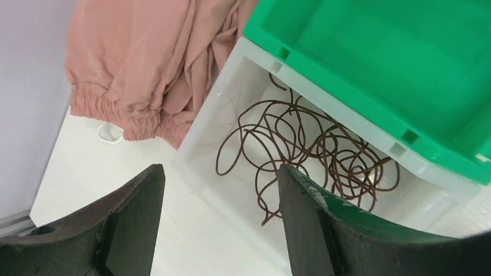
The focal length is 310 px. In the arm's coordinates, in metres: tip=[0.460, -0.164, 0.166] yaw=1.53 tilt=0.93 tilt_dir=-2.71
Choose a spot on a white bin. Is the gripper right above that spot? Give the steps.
White bin: at (413, 206)
Going straight down, the gripper lands at: (308, 138)
Gap right in the image ≈ 0.084 m
Gap up in the image ≈ -0.038 m
Image right, in the arm's axes = (cos(yaw), sin(yaw)) = (cos(1.53), sin(1.53)) = (0.041, 0.999)
Image up, in the arm's axes = (-sin(yaw), cos(yaw)) = (-0.999, 0.041)
Move = gap right * image right + gap up * image up = 0.084 * (0.041, 0.999) + (-0.038) * (-0.999, 0.041) = (0.041, 0.082) m
New position = tip + move = (0.460, -0.164) + (0.041, 0.082) = (0.501, -0.082) m
Length of the move = sqrt(0.041^2 + 0.082^2) = 0.092 m
Lined up (within 0.02 m)? 0.092 >= 0.02, so no
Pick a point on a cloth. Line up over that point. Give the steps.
Cloth: at (160, 17)
Going straight down, the gripper lands at: (308, 138)
Gap right in the image ≈ -0.102 m
Gap up in the image ≈ 0.105 m
Image right, in the arm's axes = (cos(yaw), sin(yaw)) = (cos(1.53), sin(1.53)) = (0.041, 0.999)
Image up, in the arm's axes = (-sin(yaw), cos(yaw)) = (-0.999, 0.041)
Move = gap right * image right + gap up * image up = -0.102 * (0.041, 0.999) + 0.105 * (-0.999, 0.041) = (-0.109, -0.098) m
New position = tip + move = (0.460, -0.164) + (-0.109, -0.098) = (0.351, -0.262) m
Length of the move = sqrt((-0.109)^2 + (-0.098)^2) = 0.147 m
Lined up already (within 0.02 m)? 0.147 >= 0.02, so no
